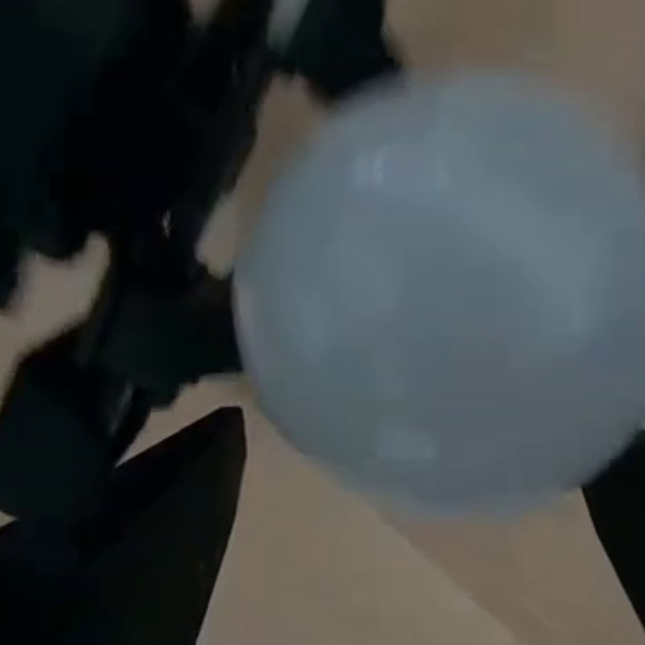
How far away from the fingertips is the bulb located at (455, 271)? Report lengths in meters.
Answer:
About 0.044 meters straight-line.
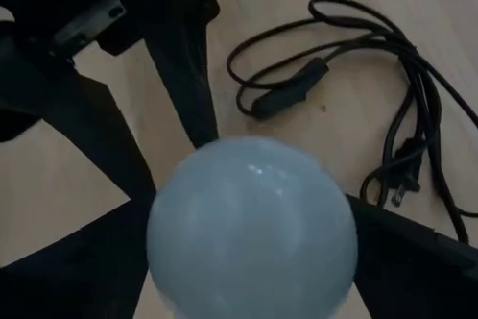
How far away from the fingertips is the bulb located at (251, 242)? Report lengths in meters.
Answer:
About 0.042 meters straight-line.
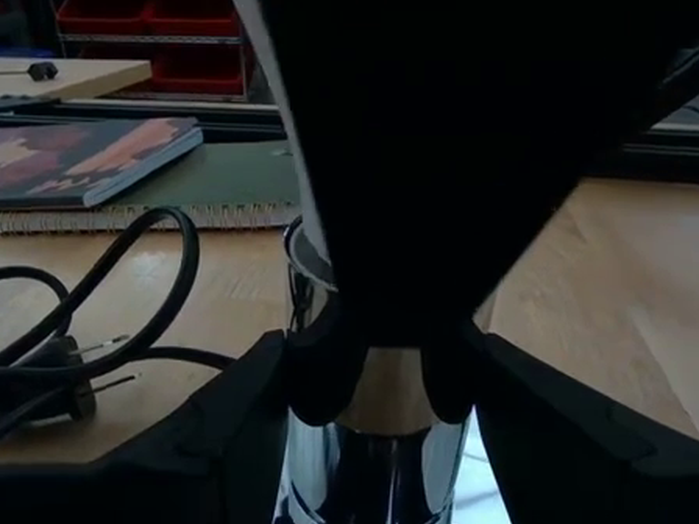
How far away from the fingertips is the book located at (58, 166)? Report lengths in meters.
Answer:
About 0.281 meters straight-line.
